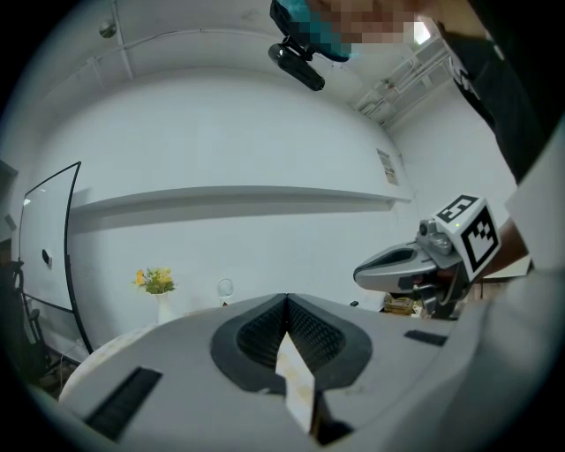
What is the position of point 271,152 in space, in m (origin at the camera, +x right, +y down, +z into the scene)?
(-0.098, -0.543, 0.909)

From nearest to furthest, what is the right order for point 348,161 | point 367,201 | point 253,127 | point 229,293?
point 229,293, point 253,127, point 348,161, point 367,201

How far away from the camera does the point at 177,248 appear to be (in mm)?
717

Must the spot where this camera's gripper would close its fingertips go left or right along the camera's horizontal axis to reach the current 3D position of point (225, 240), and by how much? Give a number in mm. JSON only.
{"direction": "left", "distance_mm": 401}

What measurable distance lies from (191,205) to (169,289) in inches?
21.51

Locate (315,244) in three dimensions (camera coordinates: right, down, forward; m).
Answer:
(0.255, 0.161, 1.080)

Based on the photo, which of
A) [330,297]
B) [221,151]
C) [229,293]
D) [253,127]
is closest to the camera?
[229,293]

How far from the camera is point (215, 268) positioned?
78.9 cm

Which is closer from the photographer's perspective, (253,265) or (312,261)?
(253,265)

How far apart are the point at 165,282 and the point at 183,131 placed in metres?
0.962

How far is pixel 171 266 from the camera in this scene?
0.687 m

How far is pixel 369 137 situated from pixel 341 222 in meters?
1.552

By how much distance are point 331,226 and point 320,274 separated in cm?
43.2

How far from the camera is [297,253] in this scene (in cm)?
101.1

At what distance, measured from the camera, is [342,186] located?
1.125m

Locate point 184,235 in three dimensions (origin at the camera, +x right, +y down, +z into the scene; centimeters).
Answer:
(-65.4, 6.3, 74.7)

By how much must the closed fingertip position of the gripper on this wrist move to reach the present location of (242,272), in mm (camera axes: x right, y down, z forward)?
(-292, 261, 736)

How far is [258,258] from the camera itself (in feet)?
2.952

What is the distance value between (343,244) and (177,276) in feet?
4.439

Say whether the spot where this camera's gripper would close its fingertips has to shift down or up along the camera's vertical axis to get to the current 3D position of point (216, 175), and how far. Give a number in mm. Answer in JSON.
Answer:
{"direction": "up", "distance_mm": 365}

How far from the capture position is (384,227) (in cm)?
150.8

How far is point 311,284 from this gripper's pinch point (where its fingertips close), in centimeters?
102.0

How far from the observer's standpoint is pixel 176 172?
2.130 feet

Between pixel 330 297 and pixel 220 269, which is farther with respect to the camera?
pixel 330 297

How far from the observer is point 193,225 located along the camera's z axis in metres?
0.778

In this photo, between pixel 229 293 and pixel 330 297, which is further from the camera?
pixel 330 297

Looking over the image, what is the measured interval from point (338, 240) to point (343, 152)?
92.7cm
